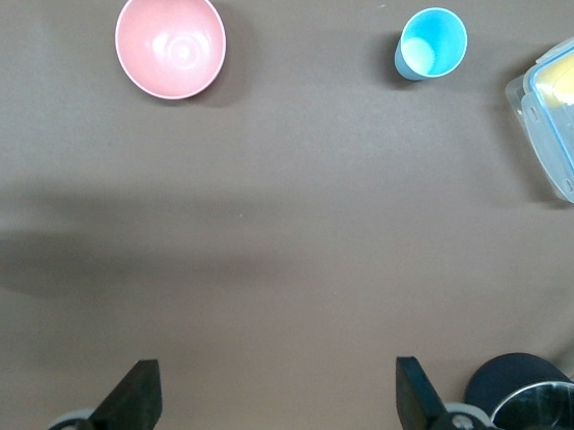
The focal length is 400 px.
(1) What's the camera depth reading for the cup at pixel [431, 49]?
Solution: Approx. 52.2 centimeters.
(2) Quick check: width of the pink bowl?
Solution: Approx. 13.2 centimeters.
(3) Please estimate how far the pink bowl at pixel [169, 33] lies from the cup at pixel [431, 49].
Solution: Approx. 34.2 centimeters.
